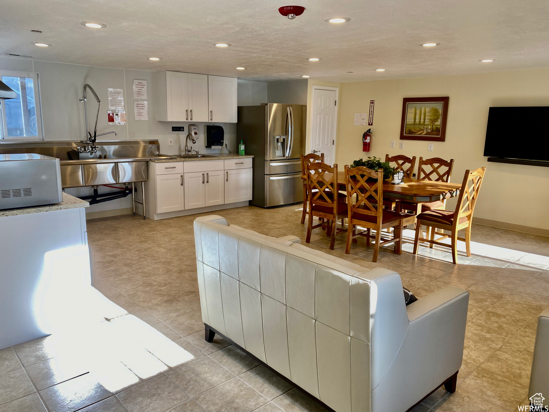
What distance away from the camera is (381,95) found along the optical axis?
6.76m

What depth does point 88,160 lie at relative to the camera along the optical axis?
200 inches

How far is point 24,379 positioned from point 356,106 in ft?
20.8

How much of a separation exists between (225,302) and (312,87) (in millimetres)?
5357

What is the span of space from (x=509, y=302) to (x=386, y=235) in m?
1.95

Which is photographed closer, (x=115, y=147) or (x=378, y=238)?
(x=378, y=238)

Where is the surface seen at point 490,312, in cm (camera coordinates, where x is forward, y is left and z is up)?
(312, -169, -83)

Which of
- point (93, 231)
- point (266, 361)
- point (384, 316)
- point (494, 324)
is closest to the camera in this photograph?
point (384, 316)

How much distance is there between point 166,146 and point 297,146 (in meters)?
2.17

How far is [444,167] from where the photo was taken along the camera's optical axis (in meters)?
6.10

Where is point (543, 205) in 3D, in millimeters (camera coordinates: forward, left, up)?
(5297, -3562, 5)

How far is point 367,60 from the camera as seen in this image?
14.9 feet

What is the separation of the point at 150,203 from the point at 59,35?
2776 millimetres

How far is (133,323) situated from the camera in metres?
2.85

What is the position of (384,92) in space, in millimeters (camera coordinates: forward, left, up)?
(6707, -1852, 1910)

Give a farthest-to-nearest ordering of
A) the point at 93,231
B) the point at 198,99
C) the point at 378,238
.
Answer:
the point at 198,99 → the point at 93,231 → the point at 378,238

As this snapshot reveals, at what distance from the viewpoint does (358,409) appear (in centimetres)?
164

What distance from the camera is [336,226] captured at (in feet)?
16.0

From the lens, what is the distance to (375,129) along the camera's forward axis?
6.93 metres

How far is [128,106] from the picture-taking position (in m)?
5.85

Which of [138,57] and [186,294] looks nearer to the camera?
[186,294]

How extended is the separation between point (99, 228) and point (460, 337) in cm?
462

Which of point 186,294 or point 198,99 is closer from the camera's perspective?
point 186,294
